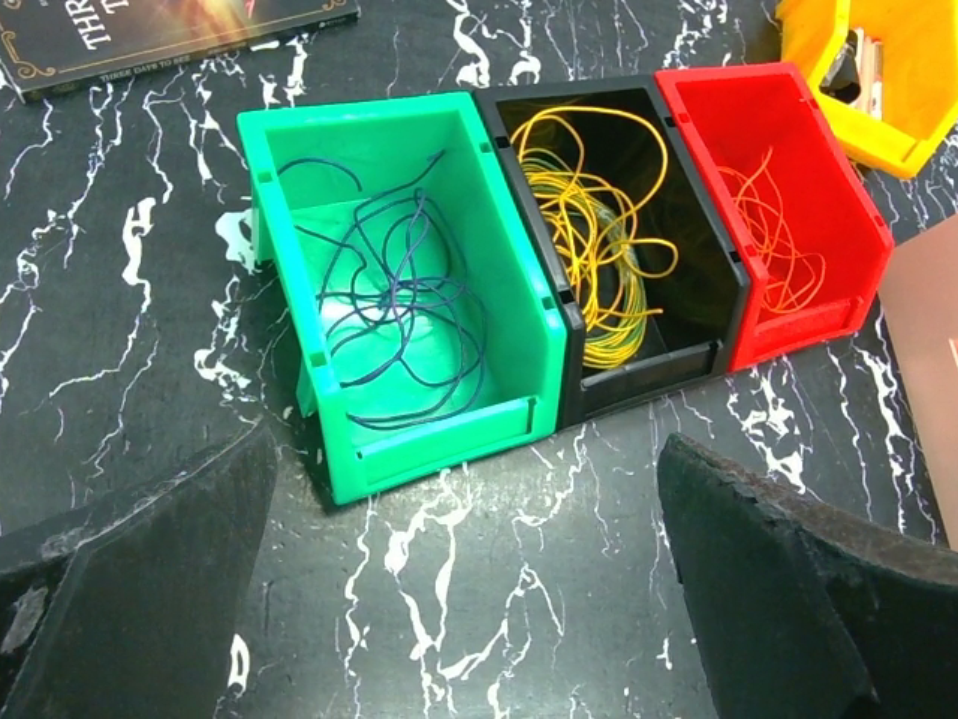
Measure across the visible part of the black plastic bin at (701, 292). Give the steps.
Physical size ≈ 18.1 cm
Opposite edges: (584, 81), (664, 393)
Apparent size = √((664 - 584)² + (393 - 81)²) = 322 px
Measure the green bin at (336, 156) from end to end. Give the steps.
Physical size ≈ 18.3 cm
Opposite edges: (344, 103), (463, 460)
Apparent size = √((463 - 344)² + (460 - 103)²) = 376 px
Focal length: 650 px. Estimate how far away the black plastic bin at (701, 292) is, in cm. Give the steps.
Depth = focal length × physical size / apparent size = 650 × 18.1 / 322 = 36.5 cm
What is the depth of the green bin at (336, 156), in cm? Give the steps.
Depth = focal length × physical size / apparent size = 650 × 18.3 / 376 = 31.6 cm
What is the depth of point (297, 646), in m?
0.306
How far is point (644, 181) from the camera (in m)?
0.390
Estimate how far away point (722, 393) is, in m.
0.421
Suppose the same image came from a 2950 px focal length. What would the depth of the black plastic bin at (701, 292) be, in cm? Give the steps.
Depth = focal length × physical size / apparent size = 2950 × 18.1 / 322 = 165.8 cm
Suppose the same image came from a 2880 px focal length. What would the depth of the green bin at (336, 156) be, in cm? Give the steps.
Depth = focal length × physical size / apparent size = 2880 × 18.3 / 376 = 140.2 cm
